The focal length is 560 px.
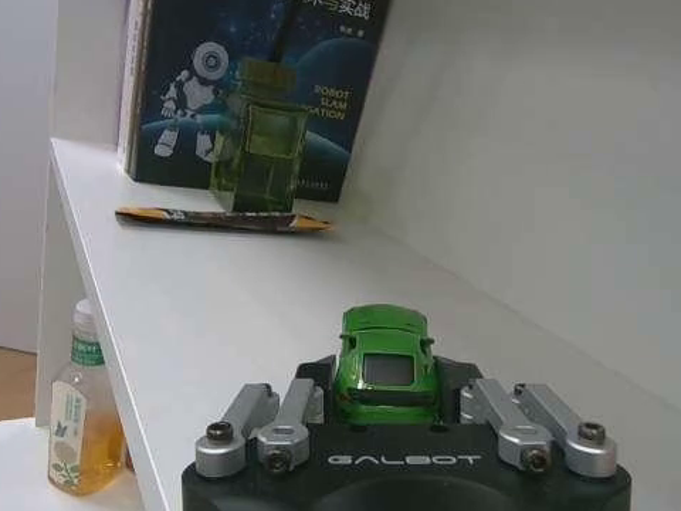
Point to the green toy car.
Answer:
(385, 361)

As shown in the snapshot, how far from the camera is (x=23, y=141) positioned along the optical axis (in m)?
1.952

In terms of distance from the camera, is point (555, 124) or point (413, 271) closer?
point (555, 124)

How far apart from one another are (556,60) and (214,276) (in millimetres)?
236

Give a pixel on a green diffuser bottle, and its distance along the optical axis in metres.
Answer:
(261, 145), 0.397 metres

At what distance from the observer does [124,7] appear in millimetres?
545

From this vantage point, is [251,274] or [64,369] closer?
[251,274]

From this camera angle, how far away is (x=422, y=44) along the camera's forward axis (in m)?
0.431

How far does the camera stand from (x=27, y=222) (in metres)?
2.033

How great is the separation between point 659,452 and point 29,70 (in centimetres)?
214.1

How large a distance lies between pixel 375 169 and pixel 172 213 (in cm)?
18.8

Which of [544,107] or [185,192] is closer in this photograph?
[544,107]

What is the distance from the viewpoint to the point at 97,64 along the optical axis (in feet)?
1.814

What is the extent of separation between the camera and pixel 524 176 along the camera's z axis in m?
0.343

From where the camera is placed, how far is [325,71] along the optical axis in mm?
476

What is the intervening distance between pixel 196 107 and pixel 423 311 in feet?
0.860

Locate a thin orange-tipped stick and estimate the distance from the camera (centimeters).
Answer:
(222, 222), 38.2 centimeters

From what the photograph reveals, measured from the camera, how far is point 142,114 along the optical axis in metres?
0.444

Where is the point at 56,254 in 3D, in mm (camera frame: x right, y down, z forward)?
(-306, -1, 604)

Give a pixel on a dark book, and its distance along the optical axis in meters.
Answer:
(281, 31), 0.401 meters

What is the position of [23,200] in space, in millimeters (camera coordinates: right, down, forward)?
(-1139, -196, 2014)
